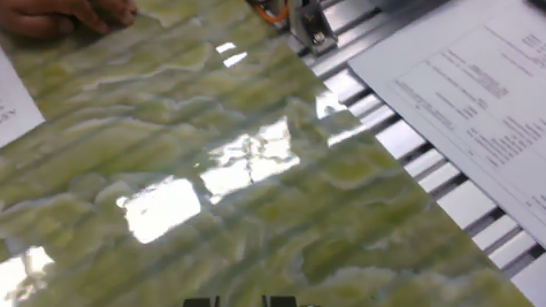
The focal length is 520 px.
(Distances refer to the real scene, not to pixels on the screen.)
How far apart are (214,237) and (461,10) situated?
1.118 ft

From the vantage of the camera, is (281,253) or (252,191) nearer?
(281,253)

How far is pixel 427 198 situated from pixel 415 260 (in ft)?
0.182

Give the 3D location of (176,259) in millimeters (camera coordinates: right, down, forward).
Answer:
(-79, 87, 422)

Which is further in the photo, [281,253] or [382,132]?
[382,132]

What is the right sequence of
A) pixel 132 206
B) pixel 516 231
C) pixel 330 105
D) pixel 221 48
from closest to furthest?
pixel 516 231, pixel 132 206, pixel 330 105, pixel 221 48

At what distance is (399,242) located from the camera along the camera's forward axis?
1.361 feet

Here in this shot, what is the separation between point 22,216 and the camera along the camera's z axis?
17.91 inches

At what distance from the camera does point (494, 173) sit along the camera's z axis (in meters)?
0.440

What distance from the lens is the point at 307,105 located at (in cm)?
49.4

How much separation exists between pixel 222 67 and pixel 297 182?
15.6cm

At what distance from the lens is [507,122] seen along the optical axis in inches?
18.30

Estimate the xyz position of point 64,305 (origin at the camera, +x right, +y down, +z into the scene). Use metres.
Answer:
(-0.167, 0.122, 0.410)

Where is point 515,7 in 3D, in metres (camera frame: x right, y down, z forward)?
(0.243, -0.146, 0.537)

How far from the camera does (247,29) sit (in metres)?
0.556

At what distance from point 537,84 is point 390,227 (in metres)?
0.199

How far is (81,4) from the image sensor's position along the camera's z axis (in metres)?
0.540

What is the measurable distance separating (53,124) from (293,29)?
0.855 feet

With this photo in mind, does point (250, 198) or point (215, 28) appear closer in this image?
point (250, 198)

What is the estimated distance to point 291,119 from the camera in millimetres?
487

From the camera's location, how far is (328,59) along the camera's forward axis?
20.64 inches

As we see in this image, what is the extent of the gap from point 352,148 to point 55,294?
0.913 ft

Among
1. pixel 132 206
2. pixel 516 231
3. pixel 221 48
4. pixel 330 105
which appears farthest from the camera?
pixel 221 48
